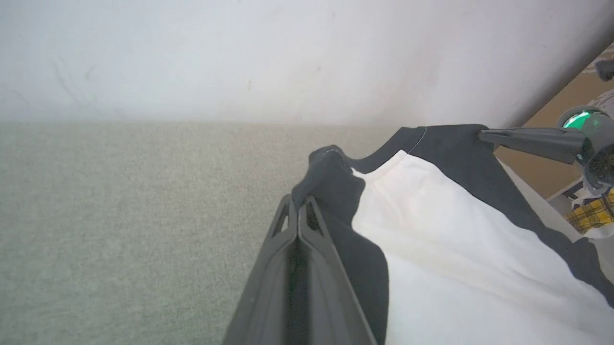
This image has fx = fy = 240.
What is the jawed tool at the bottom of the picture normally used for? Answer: gripping and holding things
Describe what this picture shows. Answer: Two grippers hold a piece of black and white fabric over a grey-green surface, with a pale wall behind.
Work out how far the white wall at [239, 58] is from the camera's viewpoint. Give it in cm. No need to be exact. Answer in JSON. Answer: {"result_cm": 38}
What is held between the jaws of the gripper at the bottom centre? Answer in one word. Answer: fabric
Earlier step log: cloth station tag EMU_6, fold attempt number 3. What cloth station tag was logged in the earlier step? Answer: EMU_6
